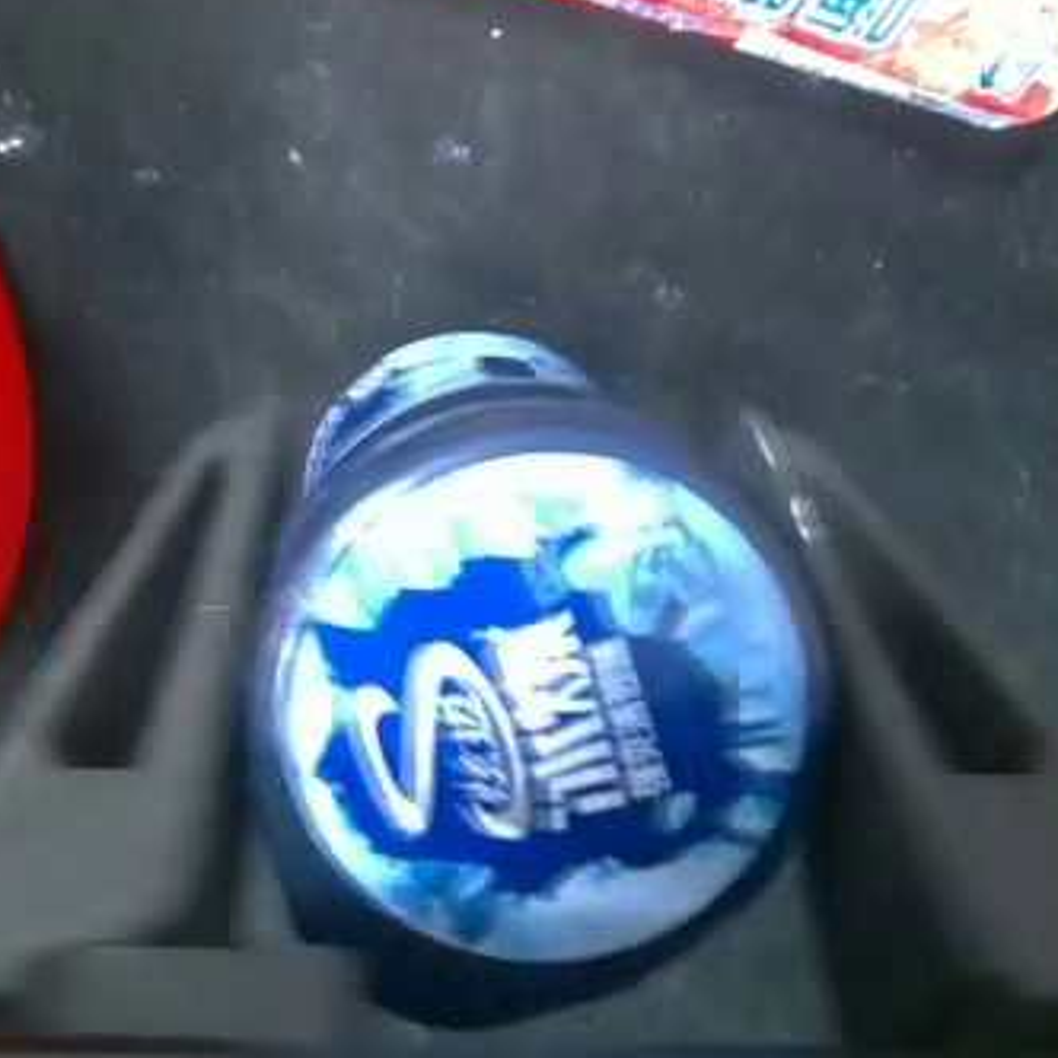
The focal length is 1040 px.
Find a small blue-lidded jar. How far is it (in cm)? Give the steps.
Location: (543, 680)
Edges: (265, 619), (801, 773)
Span in the image = √((801 − 265)² + (773 − 619)²) = 558 px
Real span ≈ 4.2 cm
Depth = focal length × real span / span in the image = 1040 × 4.2 / 558 = 7.8 cm
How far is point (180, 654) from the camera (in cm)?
8.6
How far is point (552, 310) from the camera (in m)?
0.148
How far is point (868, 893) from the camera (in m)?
0.078
